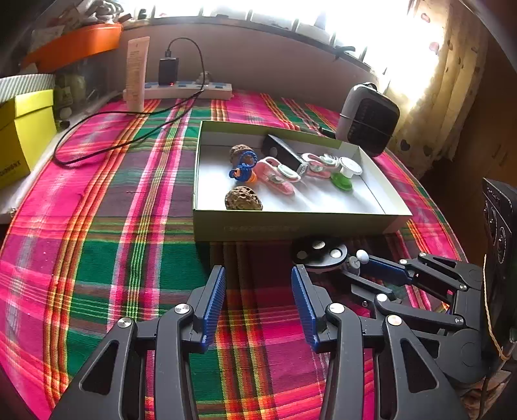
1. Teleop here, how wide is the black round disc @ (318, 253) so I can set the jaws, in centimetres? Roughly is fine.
4 centimetres
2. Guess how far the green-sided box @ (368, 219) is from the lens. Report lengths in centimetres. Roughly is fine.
17 centimetres
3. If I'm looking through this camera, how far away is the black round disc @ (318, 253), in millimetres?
148 millimetres
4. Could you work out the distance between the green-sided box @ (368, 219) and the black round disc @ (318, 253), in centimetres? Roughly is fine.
7 centimetres
